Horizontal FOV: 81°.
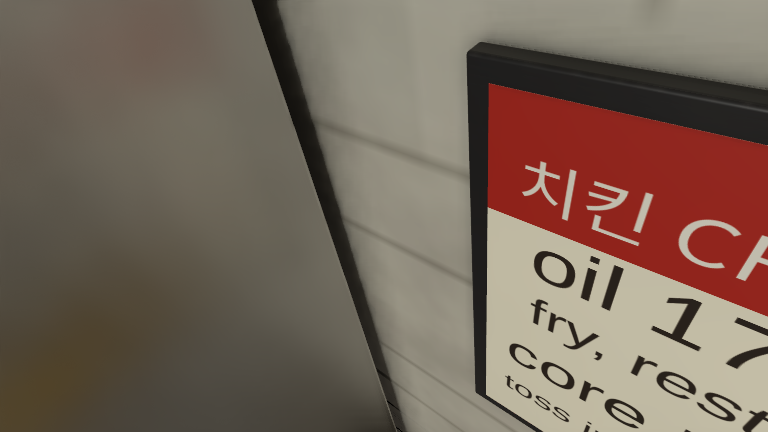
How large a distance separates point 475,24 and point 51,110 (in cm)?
18.6

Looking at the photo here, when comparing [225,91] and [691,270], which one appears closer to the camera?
[691,270]

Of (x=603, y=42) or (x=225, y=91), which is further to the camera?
(x=225, y=91)

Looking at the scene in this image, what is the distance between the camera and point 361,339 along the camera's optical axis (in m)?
0.479

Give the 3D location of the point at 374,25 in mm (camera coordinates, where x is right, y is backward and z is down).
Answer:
(-5, -231, -97)

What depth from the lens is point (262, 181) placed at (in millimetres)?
298

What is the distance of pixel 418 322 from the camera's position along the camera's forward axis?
42.7 cm

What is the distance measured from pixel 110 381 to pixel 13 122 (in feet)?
0.514

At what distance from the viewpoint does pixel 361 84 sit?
266 mm

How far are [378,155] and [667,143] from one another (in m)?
0.175

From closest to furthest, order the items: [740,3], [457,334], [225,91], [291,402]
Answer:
[740,3], [225,91], [457,334], [291,402]

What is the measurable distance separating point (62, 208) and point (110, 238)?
0.029 meters

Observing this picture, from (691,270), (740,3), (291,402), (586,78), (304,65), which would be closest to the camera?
(740,3)

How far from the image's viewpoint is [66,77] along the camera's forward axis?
0.194 metres

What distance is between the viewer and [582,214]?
0.204m

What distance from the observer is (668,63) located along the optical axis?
155 millimetres

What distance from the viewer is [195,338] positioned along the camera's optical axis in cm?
30.2

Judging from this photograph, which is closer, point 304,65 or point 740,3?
point 740,3

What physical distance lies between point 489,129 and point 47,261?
0.217 m

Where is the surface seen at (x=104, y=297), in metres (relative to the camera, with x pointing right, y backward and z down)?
(-0.150, -0.243, 0.044)

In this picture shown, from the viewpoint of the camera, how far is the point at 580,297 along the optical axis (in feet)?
0.784

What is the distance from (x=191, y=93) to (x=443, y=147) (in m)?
0.139

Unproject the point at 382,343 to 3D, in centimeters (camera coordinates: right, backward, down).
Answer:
(-0.2, -53.2, 15.0)
